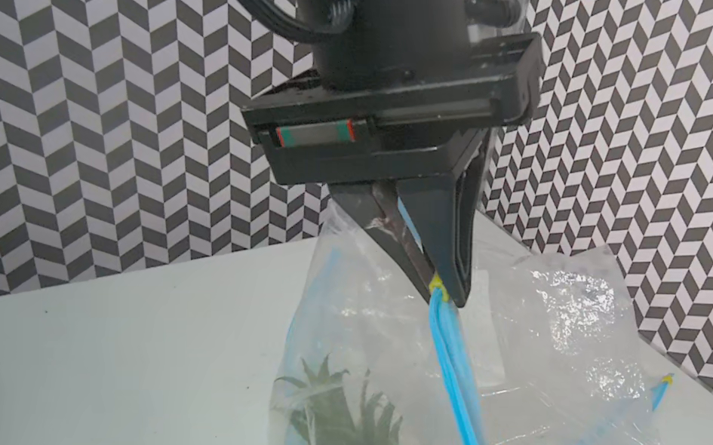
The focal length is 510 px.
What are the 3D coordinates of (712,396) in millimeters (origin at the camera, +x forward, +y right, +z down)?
(567, 455, 208)

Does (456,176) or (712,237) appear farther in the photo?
(712,237)

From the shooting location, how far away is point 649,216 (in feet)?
2.021

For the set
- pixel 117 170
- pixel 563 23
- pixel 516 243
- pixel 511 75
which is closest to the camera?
pixel 511 75

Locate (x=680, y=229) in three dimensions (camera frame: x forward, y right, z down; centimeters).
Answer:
(58.1, 41.3, 0.8)

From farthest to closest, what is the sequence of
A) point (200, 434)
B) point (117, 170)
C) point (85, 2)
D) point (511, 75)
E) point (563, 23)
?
point (563, 23), point (117, 170), point (85, 2), point (200, 434), point (511, 75)

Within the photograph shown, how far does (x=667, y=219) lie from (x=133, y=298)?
2.074 ft

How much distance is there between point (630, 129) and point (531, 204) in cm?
19.7

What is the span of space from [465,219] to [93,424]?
38.6cm

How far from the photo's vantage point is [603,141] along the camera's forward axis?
662 mm

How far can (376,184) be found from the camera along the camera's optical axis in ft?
0.596

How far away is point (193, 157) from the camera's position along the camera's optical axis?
2.100ft

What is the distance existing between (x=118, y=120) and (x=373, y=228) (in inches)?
18.59

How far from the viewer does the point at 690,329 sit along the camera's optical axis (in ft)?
1.909

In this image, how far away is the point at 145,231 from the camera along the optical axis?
653 millimetres

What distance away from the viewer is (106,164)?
60.0 centimetres

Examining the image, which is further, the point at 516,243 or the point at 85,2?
the point at 516,243

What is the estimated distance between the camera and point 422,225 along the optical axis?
0.603 feet

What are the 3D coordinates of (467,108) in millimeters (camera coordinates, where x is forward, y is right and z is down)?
(150, 34, -32)

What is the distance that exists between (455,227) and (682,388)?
1.876ft

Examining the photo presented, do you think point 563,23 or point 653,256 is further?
point 563,23

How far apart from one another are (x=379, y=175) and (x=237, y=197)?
542mm

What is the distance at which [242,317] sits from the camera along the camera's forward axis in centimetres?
57.6
